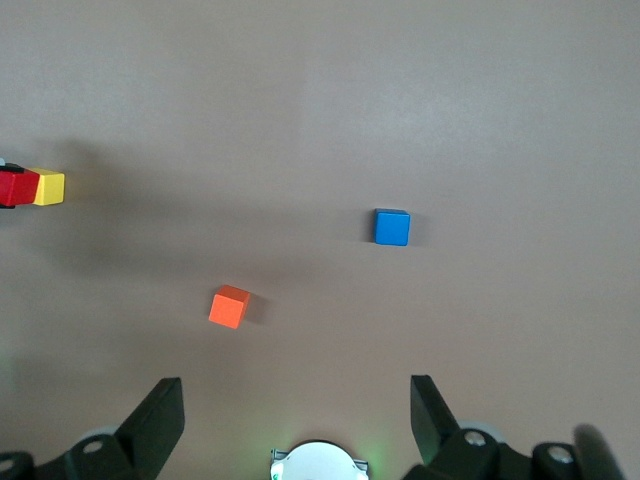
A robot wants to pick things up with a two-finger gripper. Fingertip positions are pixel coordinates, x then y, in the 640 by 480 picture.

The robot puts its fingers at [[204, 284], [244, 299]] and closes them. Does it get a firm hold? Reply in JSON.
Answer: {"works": false, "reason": "finger_hits_object"}

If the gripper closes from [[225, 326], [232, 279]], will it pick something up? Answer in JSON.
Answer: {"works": true}

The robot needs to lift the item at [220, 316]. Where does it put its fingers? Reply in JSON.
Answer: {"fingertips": [[211, 298], [251, 311]]}

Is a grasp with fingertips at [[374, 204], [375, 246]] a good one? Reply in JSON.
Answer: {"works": true}

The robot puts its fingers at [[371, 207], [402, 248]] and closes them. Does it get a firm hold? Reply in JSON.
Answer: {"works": true}

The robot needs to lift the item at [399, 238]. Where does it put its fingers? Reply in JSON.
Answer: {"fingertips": [[367, 224], [412, 227]]}

